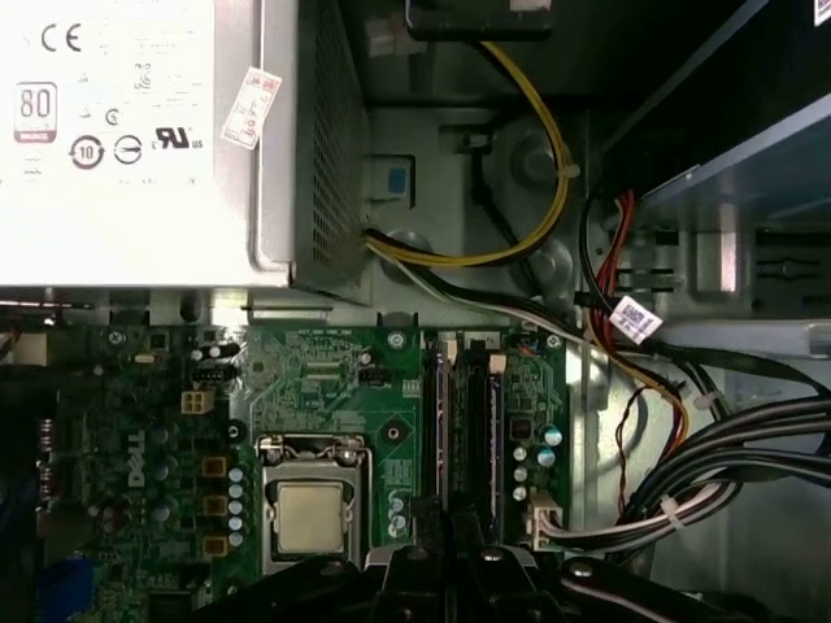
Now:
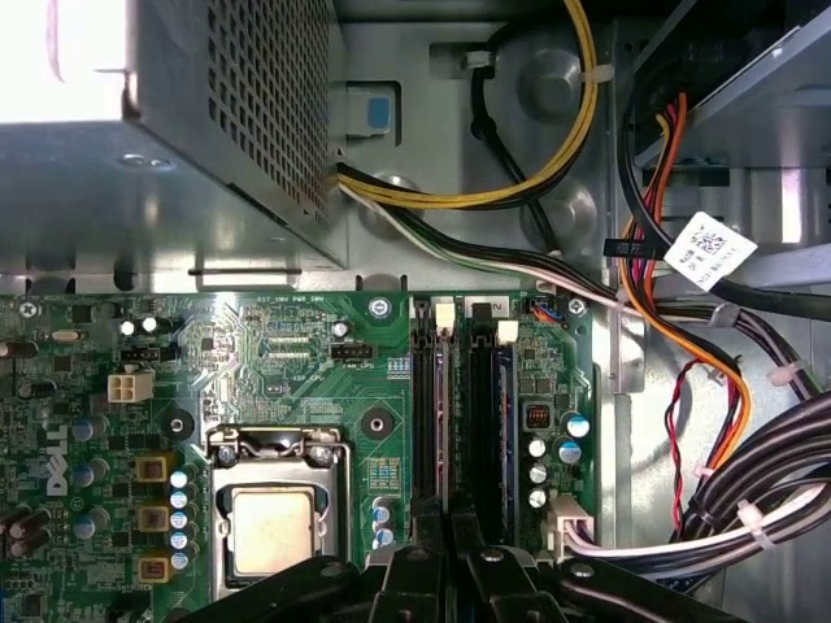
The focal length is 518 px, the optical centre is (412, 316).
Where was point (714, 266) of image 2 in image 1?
[639, 330]
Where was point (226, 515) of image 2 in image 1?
[273, 504]
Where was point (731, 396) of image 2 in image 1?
[675, 414]
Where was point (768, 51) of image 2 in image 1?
[683, 174]
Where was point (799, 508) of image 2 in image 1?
[703, 499]
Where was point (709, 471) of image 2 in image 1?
hidden
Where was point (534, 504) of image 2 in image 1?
[517, 498]
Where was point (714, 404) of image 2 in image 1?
[665, 419]
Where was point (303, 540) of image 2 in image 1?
[334, 524]
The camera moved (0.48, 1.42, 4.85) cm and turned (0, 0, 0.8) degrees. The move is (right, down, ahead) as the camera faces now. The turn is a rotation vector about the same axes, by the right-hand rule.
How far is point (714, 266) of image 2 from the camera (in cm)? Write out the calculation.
Match in image 1: (639, 330)
Lens distortion: small
Corrected for the turn = (639, 330) rotated by (0, 0, -0.8) degrees = (639, 327)
Shift in x = 639 - 714 = -75 px
Pixels from centre = 639 - 412 = 227 px
Depth = (focal length · move right - pixels from centre · move ahead) / shift = (518 · 0.48 - 227 · 4.85) / (-75) = (248.64 - 1100.95) / (-75) = -852.31 / (-75) = 11.4 cm
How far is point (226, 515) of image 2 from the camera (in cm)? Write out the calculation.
Match in image 1: (273, 504)
Lens distortion: small
Corrected for the turn = (273, 504) rotated by (0, 0, -0.8) degrees = (276, 506)
Shift in x = 276 - 226 = 50 px
Pixels from centre = 276 - 412 = -136 px
Depth = (focal length · move right - pixels from centre · move ahead) / shift = (518 · 0.48 - (-136) · 4.85) / 50 = (248.64 - (-659.6)) / 50 = 908.24 / 50 = 18.2 cm
